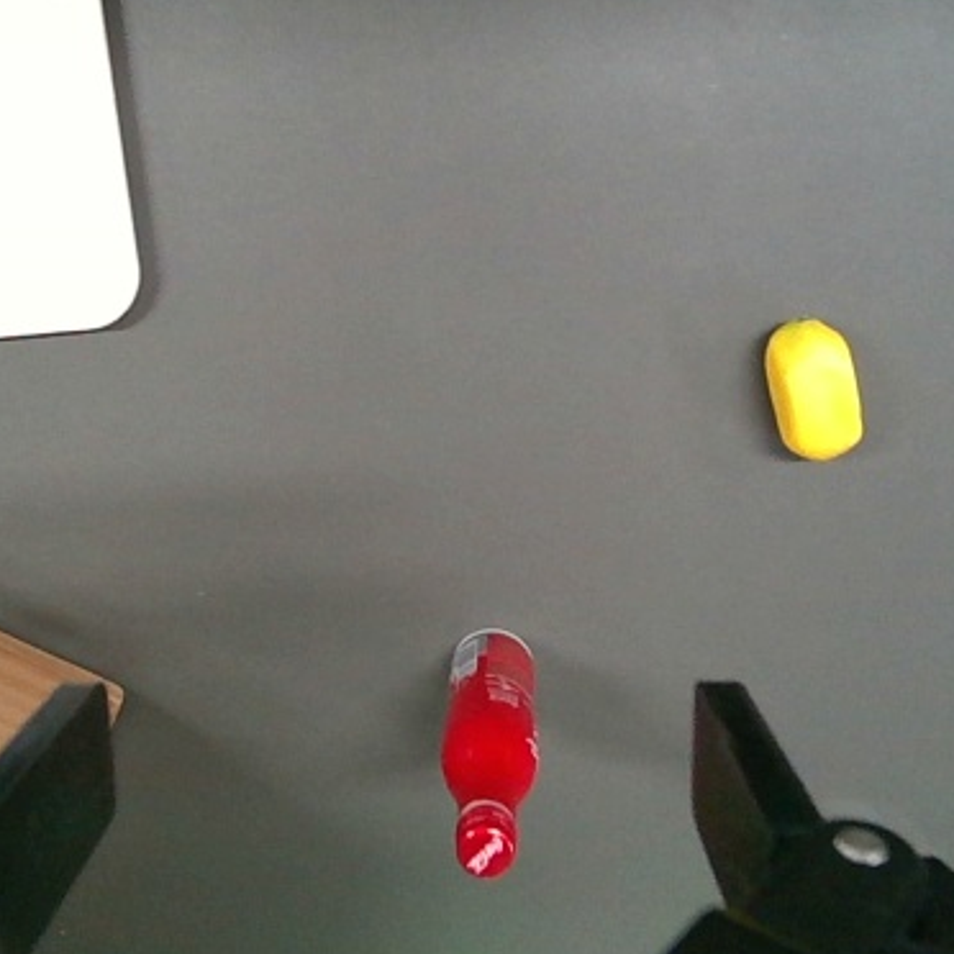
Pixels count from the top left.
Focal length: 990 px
Question: To increase the gap between the yellow lemon and the coke bottle seen at [491, 744] by moving only the yellow lemon, do I sweep it left or right in the image?
A) right B) left
Answer: A

Question: If something is placed just left of the coke bottle seen at [491, 744] in the picture, is it on the side of the coke bottle seen at [491, 744] that faces the yellow lemon?
A) no B) yes
Answer: A

Question: If you rotated this photo by 180 degrees, would the coke bottle seen at [491, 744] be the higher of the two, compared with the yellow lemon?
A) no B) yes
Answer: B

Question: Rotate this image 180 degrees: would the yellow lemon then appear higher than the coke bottle seen at [491, 744]?
A) no B) yes
Answer: A

